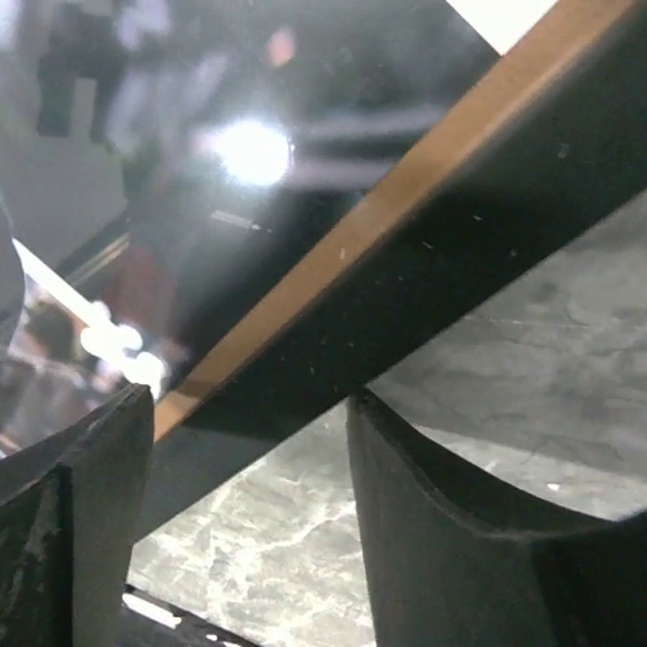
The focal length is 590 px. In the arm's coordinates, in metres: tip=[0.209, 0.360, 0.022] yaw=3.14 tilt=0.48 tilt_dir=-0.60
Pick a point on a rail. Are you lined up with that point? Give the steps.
Rail: pixel (499, 229)
Where the gripper would land: (249, 394)
Error right in the image ≈ 0.050 m
Error up in the image ≈ 0.056 m
Image right, in the arm's axes = (cos(yaw), sin(yaw)) = (cos(3.14), sin(3.14)) = (-1.000, 0.002)
Image up, in the arm's axes = (-sin(yaw), cos(yaw)) = (-0.002, -1.000)
Move = error right × image right + error up × image up = 0.050 × (-1.000, 0.002) + 0.056 × (-0.002, -1.000) = (-0.050, -0.056) m
New position = tip + move = (0.209, 0.360) + (-0.050, -0.056) = (0.159, 0.304) m
Distance to move = √((-0.050)² + (-0.056)²) = 0.075 m
Lined up (within 0.02 m)? 0.075 ≥ 0.02, so no
